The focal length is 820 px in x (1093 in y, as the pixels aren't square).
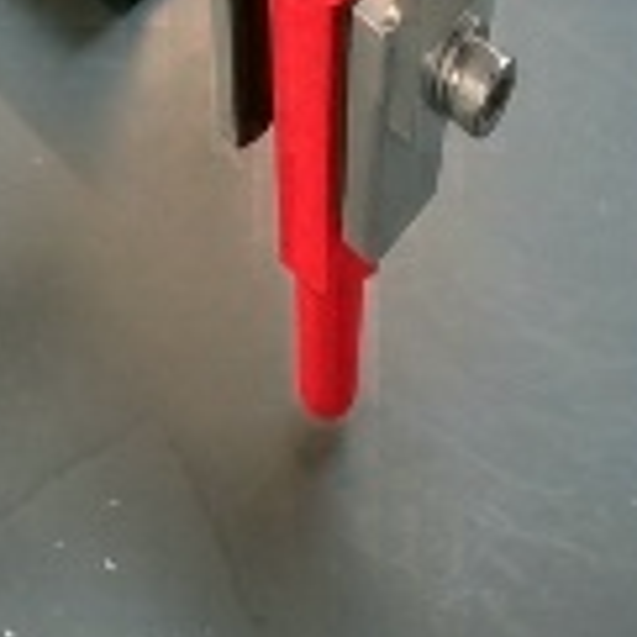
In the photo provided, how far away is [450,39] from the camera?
0.12 meters

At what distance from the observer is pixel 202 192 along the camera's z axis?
24.4 cm

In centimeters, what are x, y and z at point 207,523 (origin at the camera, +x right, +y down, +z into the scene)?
(-2.8, 3.8, 20.3)

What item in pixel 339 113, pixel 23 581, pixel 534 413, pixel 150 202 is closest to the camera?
pixel 339 113

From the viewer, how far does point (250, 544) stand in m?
0.20

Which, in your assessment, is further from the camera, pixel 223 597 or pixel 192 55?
pixel 192 55

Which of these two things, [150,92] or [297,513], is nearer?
[297,513]

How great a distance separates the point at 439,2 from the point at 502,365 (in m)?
0.12

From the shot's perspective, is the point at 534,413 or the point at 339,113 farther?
the point at 534,413

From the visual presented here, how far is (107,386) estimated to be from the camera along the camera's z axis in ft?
0.71

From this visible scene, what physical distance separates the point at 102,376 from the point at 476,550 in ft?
0.34

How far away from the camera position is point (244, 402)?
21.7 cm

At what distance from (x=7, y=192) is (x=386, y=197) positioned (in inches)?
5.86

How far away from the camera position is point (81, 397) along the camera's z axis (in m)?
0.21

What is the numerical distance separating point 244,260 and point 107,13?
0.09m

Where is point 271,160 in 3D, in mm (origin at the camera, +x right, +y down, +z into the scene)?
(-15, -36, 250)

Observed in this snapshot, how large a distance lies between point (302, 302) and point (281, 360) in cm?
4.3

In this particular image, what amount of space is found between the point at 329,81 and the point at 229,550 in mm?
101

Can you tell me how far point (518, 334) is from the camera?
0.23 m

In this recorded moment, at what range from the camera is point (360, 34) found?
0.12m

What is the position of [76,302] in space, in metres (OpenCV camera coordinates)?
(-0.068, -0.003, 0.227)

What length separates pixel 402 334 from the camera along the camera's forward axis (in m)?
0.23

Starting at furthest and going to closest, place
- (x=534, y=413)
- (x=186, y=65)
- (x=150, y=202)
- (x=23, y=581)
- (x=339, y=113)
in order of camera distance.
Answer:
1. (x=186, y=65)
2. (x=150, y=202)
3. (x=534, y=413)
4. (x=23, y=581)
5. (x=339, y=113)
